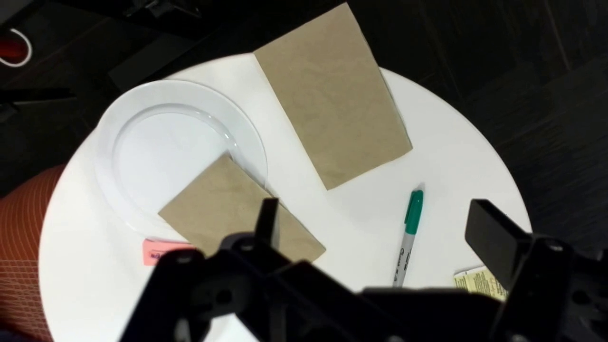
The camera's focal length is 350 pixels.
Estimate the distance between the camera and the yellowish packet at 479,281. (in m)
0.42 m
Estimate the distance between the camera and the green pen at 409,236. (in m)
0.40 m
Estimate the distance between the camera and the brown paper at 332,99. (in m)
0.35 m
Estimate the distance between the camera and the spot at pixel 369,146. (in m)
0.37 m
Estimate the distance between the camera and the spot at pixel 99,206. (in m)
0.39 m
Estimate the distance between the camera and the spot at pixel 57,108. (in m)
1.07 m
